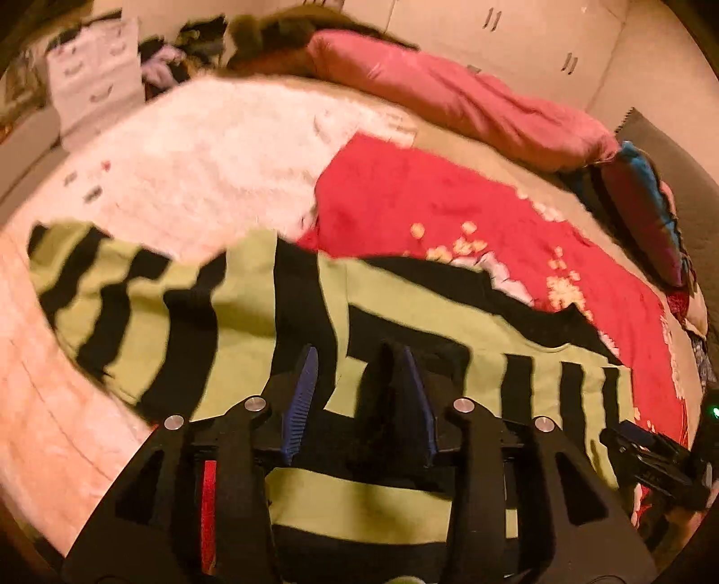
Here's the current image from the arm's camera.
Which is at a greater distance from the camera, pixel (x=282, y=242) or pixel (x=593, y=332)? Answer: pixel (x=593, y=332)
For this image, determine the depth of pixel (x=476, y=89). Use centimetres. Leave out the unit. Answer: 54.8
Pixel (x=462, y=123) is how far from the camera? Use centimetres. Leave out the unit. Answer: 56.3
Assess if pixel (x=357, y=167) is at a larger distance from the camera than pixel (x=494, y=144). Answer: no
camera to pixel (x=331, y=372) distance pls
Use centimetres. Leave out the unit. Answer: 17.1
